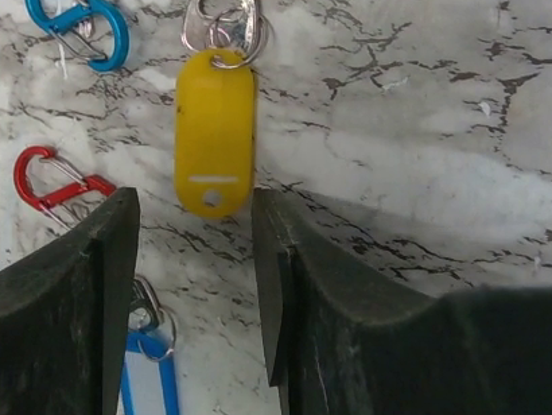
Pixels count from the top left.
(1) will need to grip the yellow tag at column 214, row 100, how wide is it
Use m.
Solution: 0.022 m or so.
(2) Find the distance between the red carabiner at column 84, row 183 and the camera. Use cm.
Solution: Its depth is about 18.3 cm.
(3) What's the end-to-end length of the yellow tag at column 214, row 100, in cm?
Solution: It comes to about 4.9 cm.
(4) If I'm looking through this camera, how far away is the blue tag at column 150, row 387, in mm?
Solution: I'd estimate 185 mm.
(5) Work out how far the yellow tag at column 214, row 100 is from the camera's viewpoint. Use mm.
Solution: 149 mm from the camera.
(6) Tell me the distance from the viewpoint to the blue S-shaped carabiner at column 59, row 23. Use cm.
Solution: Depth: 17.9 cm.
